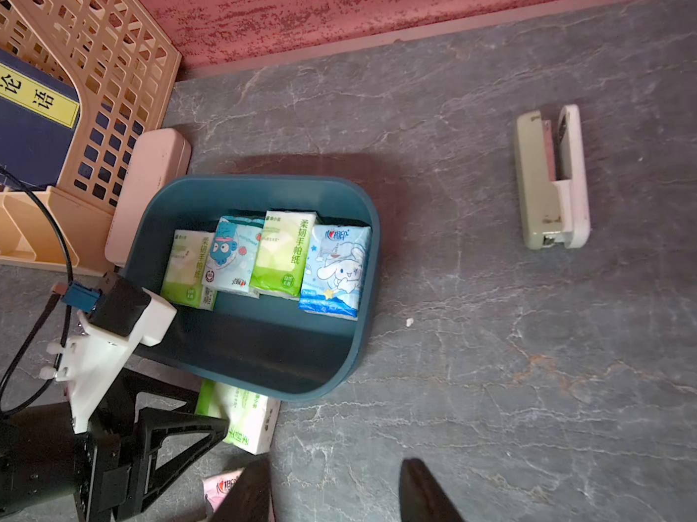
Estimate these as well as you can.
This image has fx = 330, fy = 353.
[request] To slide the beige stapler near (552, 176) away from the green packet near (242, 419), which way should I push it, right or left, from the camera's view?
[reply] right
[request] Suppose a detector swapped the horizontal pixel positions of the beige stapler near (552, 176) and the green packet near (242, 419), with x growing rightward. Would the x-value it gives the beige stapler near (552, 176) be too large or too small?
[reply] too small
